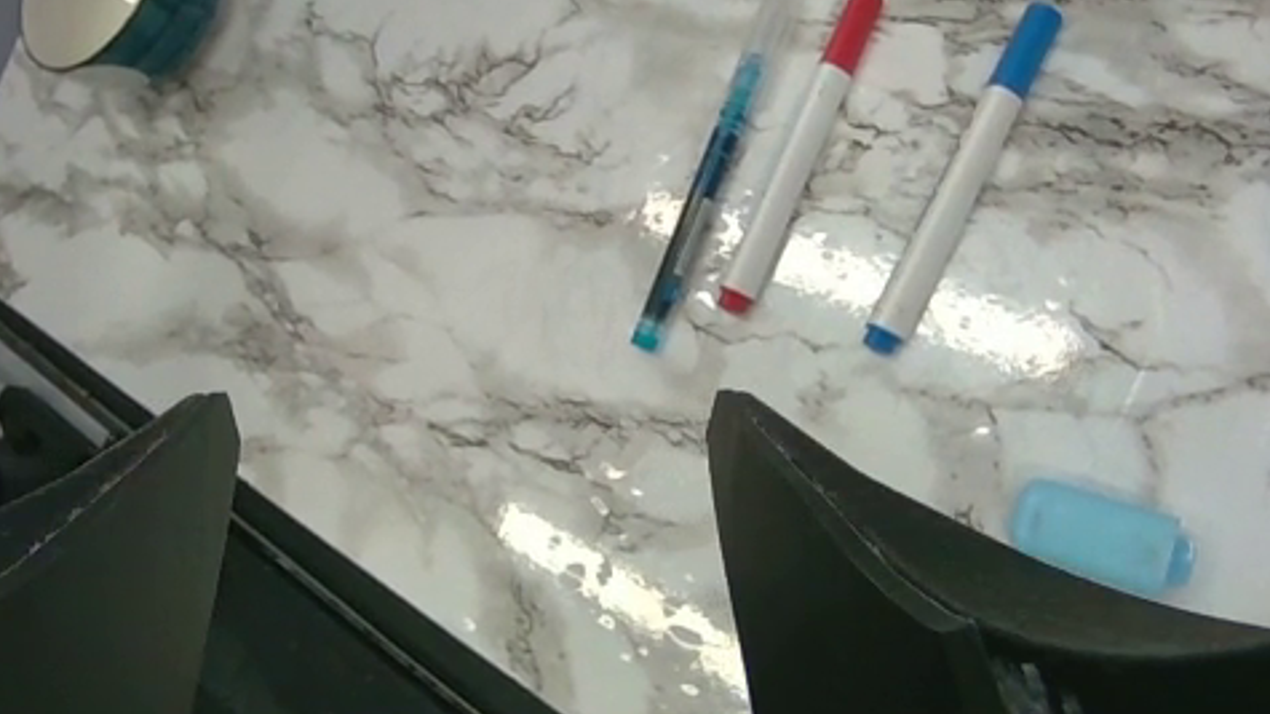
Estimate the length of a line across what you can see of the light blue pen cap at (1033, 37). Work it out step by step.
Real span ≈ 2.9 cm
Edge pixels: (1007, 87), (1050, 6)
Span in the image = √((1050 − 1007)² + (87 − 6)²) = 92 px
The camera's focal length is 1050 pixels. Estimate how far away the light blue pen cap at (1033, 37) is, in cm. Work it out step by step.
Depth = focal length × real span / span in the image = 1050 × 2.9 / 92 = 33.1 cm
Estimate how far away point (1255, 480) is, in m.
0.285
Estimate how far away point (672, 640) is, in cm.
36.2
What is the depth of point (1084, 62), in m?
0.333
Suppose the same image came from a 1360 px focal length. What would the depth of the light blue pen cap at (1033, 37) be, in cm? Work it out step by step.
Depth = focal length × real span / span in the image = 1360 × 2.9 / 92 = 42.9 cm
